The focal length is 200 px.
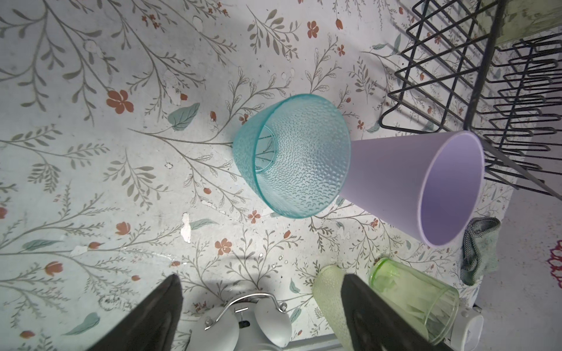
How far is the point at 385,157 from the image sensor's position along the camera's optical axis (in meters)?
0.165

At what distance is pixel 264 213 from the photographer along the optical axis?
0.237 meters

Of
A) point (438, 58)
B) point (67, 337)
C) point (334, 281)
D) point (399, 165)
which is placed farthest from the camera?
point (438, 58)

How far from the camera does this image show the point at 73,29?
0.146 meters

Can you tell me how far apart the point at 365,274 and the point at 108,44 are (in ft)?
1.415

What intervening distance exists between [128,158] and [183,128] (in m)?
0.053

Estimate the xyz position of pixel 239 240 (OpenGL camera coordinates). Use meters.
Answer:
(-0.029, -0.073, -0.230)

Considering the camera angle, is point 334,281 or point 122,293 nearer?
point 122,293

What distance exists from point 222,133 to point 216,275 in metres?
0.151

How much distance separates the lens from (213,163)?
0.203 meters

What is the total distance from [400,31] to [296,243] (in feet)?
1.016

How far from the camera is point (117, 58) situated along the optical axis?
15.9 centimetres

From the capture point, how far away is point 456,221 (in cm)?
17.1

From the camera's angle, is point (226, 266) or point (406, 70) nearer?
point (226, 266)

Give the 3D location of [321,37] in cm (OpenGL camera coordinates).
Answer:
(6.7, 14.8, -22.7)

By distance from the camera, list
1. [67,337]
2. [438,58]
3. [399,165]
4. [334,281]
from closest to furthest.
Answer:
[399,165], [67,337], [334,281], [438,58]

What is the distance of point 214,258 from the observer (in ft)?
0.726

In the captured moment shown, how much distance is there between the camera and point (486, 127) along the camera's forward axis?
0.410 m

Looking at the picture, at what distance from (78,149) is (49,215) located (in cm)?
5.6

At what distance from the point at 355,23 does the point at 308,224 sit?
245 millimetres

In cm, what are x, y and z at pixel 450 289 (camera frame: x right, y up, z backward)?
(25.3, -14.6, -26.6)

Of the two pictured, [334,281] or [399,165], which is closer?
[399,165]

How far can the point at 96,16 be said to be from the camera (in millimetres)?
150
